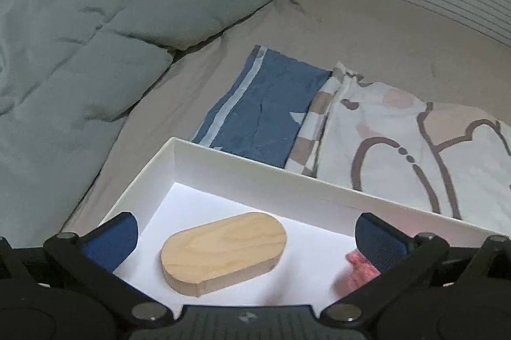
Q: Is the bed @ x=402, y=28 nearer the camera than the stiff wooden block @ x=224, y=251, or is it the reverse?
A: That's the stiff wooden block.
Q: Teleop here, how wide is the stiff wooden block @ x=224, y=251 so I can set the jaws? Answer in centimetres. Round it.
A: Probably around 5 centimetres.
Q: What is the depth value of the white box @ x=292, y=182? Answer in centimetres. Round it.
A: I'd say 25 centimetres.
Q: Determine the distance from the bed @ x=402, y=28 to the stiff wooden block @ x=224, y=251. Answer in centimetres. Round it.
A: Looks like 71 centimetres.
